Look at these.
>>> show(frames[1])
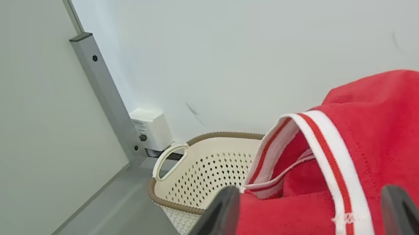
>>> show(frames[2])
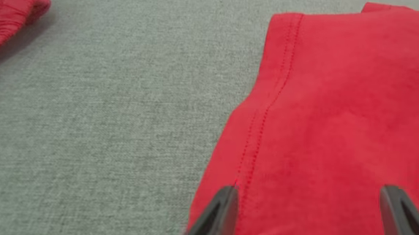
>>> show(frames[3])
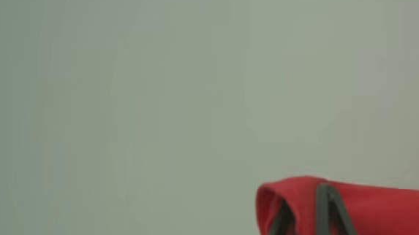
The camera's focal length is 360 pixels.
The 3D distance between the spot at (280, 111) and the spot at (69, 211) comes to 0.26 m.
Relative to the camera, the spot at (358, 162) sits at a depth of 0.37 m.
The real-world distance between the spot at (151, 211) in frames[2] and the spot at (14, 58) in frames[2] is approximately 0.14 m.
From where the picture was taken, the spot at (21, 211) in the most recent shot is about 0.43 m away.
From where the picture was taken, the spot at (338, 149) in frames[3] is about 0.38 m away.
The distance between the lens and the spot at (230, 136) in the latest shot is 0.42 m.
